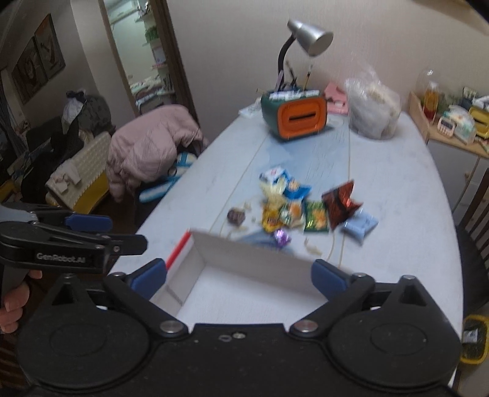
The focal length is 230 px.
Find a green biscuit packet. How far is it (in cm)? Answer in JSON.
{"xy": [316, 216], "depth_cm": 47.5}
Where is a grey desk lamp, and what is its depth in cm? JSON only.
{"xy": [313, 39], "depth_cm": 60.0}
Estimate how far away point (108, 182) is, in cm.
122.5
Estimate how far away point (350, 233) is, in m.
0.441
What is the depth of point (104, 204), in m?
1.778
